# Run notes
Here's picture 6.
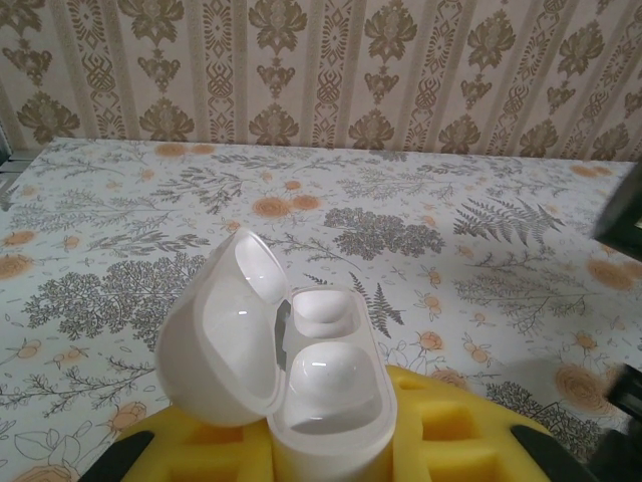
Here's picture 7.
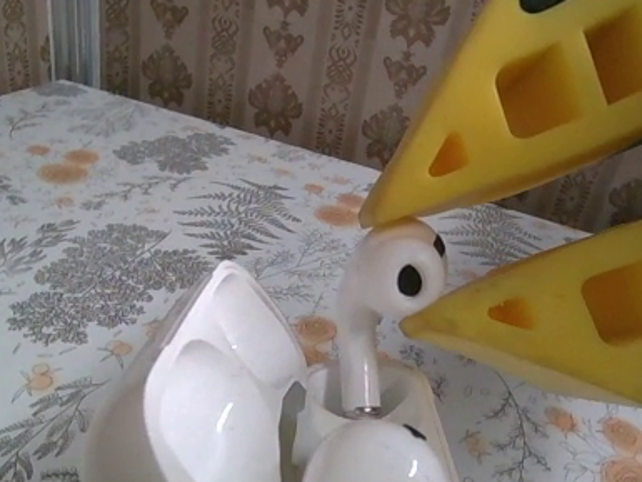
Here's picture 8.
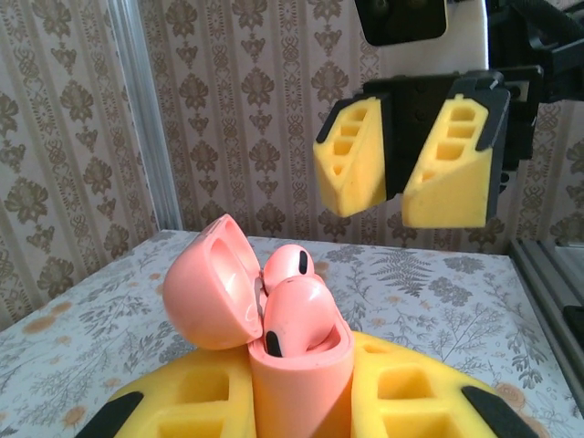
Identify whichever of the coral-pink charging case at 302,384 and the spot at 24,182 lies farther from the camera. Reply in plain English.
Between the coral-pink charging case at 302,384 and the spot at 24,182, the greater distance from the camera belongs to the spot at 24,182.
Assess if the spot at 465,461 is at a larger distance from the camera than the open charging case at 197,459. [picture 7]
yes
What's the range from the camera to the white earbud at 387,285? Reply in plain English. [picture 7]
In camera coordinates, the white earbud at 387,285 has a depth of 9.1 centimetres.
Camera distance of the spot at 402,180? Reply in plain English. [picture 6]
From where the picture was taken, the spot at 402,180 is about 51.7 centimetres away.
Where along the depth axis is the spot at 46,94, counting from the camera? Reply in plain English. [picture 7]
The range from the camera to the spot at 46,94 is 74.3 centimetres.
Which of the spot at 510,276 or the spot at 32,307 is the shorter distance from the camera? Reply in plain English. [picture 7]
Between the spot at 510,276 and the spot at 32,307, the one closer to the camera is the spot at 510,276.
